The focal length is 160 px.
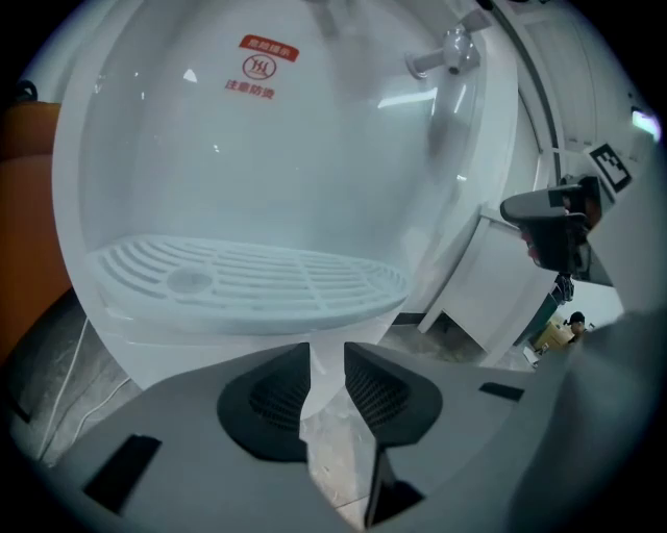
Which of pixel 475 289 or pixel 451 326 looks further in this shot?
pixel 451 326

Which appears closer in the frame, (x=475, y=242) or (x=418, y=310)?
(x=475, y=242)

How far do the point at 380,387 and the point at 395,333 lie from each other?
0.96m

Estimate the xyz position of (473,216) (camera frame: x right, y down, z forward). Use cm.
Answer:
(74.2, -26.8, 64.4)

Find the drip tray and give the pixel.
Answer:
(245, 281)

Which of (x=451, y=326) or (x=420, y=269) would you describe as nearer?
(x=420, y=269)

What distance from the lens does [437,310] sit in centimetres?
90.8

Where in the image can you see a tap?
[443, 51]

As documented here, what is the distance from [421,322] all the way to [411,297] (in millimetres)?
327

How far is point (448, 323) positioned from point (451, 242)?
853mm

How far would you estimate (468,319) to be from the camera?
719 mm

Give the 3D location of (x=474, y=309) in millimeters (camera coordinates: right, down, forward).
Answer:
(799, 244, 692)

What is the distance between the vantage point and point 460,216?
61.2 cm

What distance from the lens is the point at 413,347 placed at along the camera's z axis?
0.81 meters

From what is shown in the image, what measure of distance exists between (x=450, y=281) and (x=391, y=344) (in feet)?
1.74

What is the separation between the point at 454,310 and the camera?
0.80 m

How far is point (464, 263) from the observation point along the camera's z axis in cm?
75.1

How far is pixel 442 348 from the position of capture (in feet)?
2.83

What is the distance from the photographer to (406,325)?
98.7 centimetres
